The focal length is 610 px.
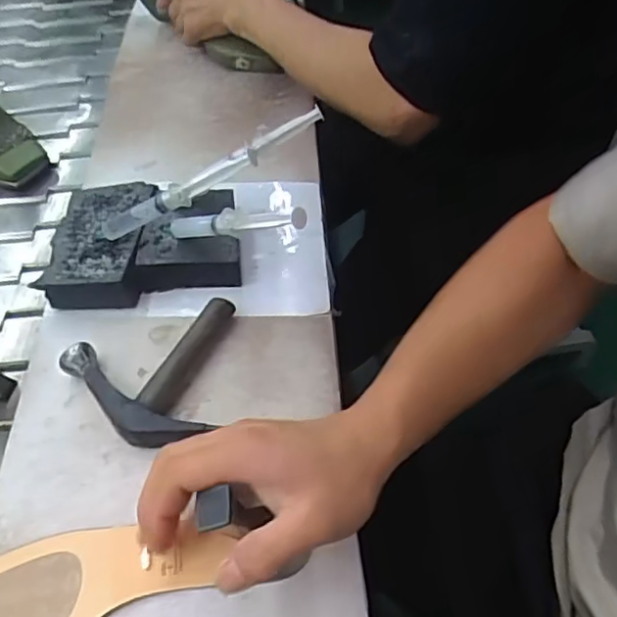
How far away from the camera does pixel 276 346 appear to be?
48.9 cm

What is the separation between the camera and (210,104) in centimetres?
70.4

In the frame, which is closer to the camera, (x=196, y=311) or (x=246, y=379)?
(x=246, y=379)

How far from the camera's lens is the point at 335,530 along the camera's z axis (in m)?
0.338

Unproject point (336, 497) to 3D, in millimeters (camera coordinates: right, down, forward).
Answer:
(16, 106, 341)

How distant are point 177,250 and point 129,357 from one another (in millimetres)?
98

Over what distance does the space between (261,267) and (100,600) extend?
0.956 feet

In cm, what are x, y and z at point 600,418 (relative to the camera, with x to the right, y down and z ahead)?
(24.9, 9.4, 51.9)

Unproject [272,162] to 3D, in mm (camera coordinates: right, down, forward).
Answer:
(-36, -149, 620)

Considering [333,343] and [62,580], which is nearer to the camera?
[62,580]

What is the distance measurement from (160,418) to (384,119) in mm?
379

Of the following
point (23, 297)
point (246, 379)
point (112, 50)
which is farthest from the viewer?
point (112, 50)

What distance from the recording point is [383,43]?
22.76 inches

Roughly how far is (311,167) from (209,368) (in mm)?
275

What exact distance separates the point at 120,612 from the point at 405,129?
0.496 metres

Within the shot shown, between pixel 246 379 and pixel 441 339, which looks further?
pixel 246 379

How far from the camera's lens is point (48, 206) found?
0.727 m

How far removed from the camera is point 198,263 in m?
0.516

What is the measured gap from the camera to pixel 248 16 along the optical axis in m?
0.693

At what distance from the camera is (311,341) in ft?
1.622

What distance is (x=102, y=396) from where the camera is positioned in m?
0.447

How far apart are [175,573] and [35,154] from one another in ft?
1.859

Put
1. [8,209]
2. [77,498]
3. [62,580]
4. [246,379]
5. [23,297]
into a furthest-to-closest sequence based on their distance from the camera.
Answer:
[8,209] → [23,297] → [246,379] → [77,498] → [62,580]
